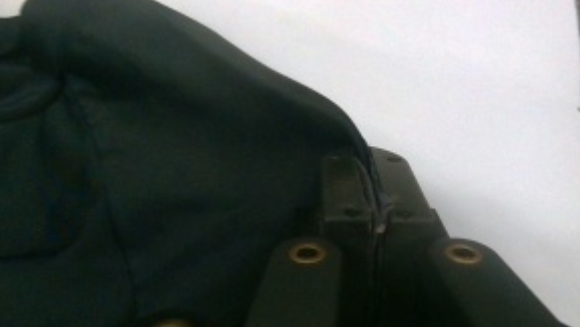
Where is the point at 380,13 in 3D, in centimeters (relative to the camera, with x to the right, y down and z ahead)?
(5.3, -8.9, 25.3)

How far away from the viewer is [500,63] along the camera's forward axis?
0.232 meters

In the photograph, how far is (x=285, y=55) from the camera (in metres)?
0.237

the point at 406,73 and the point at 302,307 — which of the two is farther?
the point at 406,73

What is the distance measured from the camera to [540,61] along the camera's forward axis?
232 mm

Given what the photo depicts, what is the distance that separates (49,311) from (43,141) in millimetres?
74

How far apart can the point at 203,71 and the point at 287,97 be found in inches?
1.48

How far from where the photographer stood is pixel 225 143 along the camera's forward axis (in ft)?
0.559

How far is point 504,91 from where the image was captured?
0.726ft

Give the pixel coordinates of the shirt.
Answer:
(93, 171)

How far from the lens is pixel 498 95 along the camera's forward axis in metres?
0.220

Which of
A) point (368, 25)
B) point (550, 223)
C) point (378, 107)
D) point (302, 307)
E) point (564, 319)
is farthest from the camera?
point (368, 25)

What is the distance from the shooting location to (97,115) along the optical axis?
186 millimetres

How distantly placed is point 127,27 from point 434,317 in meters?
0.169

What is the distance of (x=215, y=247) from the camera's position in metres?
0.157

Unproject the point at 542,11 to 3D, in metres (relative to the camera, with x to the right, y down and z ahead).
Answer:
(0.152, -0.092, 0.252)

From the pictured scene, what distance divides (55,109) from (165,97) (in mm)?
53

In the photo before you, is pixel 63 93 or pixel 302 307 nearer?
pixel 302 307
